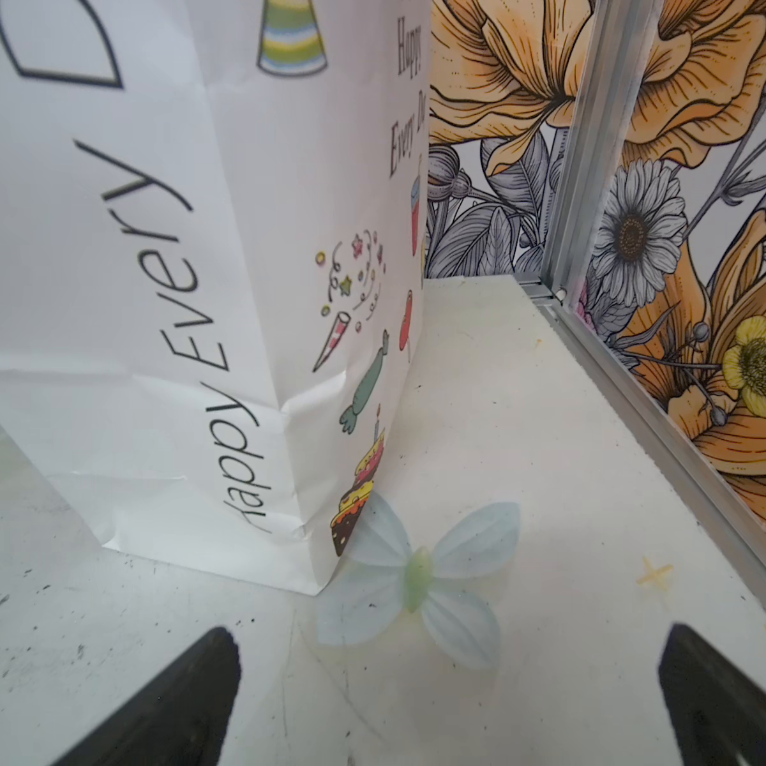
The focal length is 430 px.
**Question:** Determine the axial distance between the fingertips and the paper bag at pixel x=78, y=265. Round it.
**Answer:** 0.05 m

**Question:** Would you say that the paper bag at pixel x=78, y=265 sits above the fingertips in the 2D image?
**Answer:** yes

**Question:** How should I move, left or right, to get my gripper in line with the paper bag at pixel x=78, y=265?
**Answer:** left

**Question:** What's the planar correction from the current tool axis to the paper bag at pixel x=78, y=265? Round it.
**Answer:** 0.09 m to the left / 0.07 m up

